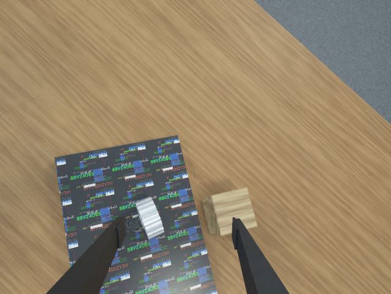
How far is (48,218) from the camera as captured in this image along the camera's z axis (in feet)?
1.122

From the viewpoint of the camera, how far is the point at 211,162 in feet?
1.350

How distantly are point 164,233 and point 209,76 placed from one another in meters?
0.259

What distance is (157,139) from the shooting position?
0.392 meters

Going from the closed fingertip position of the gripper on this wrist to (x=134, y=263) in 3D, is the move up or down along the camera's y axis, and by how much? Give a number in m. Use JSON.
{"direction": "down", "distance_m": 0.095}

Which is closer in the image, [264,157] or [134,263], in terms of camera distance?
[134,263]

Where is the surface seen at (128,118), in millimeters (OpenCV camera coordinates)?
(-100, -42, 401)

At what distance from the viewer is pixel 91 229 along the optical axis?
0.341 metres

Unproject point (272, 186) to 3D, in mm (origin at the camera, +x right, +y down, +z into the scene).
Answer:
(121, 62, 423)

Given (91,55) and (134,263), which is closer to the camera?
(134,263)

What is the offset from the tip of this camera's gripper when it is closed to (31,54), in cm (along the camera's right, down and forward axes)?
(-22.8, -18.8, 21.7)

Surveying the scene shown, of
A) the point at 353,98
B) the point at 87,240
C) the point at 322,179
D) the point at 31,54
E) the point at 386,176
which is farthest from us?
the point at 353,98

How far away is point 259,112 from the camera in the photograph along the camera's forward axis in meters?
0.454

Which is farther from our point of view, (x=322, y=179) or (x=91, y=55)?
(x=322, y=179)

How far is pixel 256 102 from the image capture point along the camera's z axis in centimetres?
45.8

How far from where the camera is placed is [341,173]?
45.8 cm

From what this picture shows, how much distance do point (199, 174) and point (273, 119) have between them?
163mm

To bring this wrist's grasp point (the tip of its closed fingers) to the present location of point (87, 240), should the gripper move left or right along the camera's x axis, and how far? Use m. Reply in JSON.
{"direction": "left", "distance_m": 0.123}

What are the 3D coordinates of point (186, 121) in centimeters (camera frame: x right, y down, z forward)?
(-1.3, -4.0, 42.1)

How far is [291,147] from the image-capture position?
450 mm

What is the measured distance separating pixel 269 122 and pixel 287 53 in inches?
5.93

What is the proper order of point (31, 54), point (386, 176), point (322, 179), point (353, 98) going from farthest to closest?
1. point (353, 98)
2. point (386, 176)
3. point (322, 179)
4. point (31, 54)

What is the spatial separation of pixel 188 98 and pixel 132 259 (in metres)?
0.247

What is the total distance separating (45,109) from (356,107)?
1.725 feet

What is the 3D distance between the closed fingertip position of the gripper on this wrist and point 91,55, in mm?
339

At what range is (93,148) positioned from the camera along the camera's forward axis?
0.378 m

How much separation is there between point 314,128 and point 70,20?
0.437 meters
